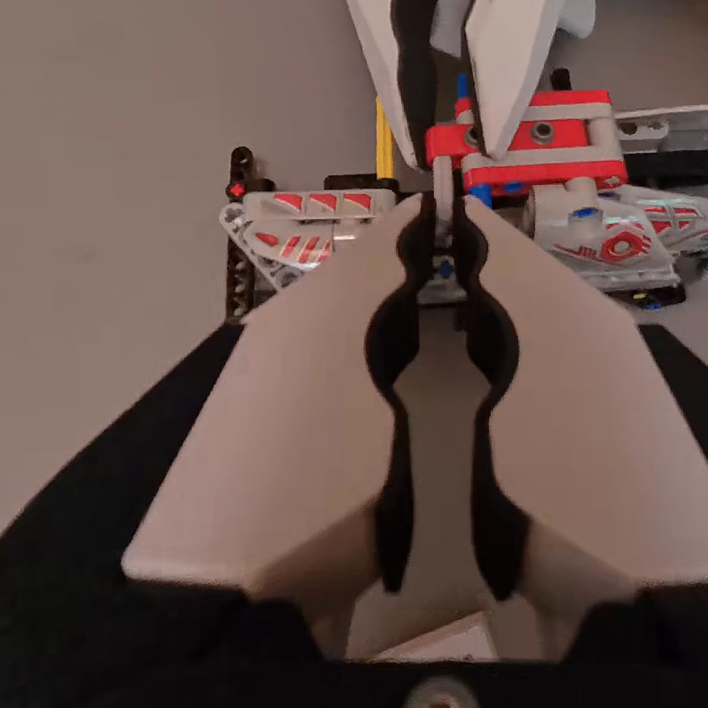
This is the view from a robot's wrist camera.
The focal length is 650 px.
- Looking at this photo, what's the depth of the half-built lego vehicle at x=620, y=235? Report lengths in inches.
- 6 inches
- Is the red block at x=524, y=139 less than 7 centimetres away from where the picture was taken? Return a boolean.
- False
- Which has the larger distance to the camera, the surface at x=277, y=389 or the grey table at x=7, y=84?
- The grey table at x=7, y=84
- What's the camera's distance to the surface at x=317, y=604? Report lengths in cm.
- 7 centimetres
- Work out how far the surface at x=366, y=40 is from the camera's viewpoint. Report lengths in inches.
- 6 inches
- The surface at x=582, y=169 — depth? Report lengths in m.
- 0.14 metres
